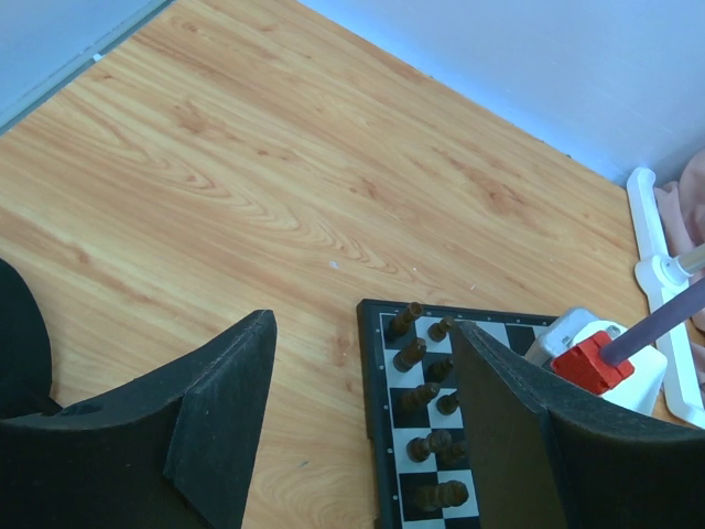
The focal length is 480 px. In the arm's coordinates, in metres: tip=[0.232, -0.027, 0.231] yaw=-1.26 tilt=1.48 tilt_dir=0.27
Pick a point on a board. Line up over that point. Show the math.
Board: at (403, 474)
Spot straight below the gripper: (248, 467)
Error right in the picture ≈ 0.109 m
Error up in the picture ≈ 0.002 m
Picture right, in the arm's axes = (cos(yaw), sin(yaw)) = (cos(-1.26), sin(-1.26)) = (0.306, -0.952)
Picture up, in the arm's axes = (-sin(yaw), cos(yaw)) = (0.952, 0.306)
Move = error right × picture right + error up × picture up = 0.109 × (0.306, -0.952) + 0.002 × (0.952, 0.306) = (0.035, -0.103) m
Target = tip + move = (0.232, -0.027) + (0.035, -0.103) = (0.267, -0.130) m
Distance to move = √(0.035² + (-0.103)²) = 0.109 m
Lined up before the move (within 0.02 m)? 0.109 ≥ 0.02, so no
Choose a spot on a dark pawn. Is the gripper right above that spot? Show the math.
Dark pawn: at (423, 445)
Spot straight below the gripper: (248, 467)
Error right in the picture ≈ 0.112 m
Error up in the picture ≈ 0.016 m
Picture right, in the arm's axes = (cos(yaw), sin(yaw)) = (cos(-1.26), sin(-1.26)) = (0.306, -0.952)
Picture up, in the arm's axes = (-sin(yaw), cos(yaw)) = (0.952, 0.306)
Move = error right × picture right + error up × picture up = 0.112 × (0.306, -0.952) + 0.016 × (0.952, 0.306) = (0.050, -0.102) m
Target = tip + move = (0.232, -0.027) + (0.050, -0.102) = (0.282, -0.129) m
Distance to move = √(0.050² + (-0.102)²) = 0.114 m
Lined up (within 0.02 m)? 0.114 ≥ 0.02, so no
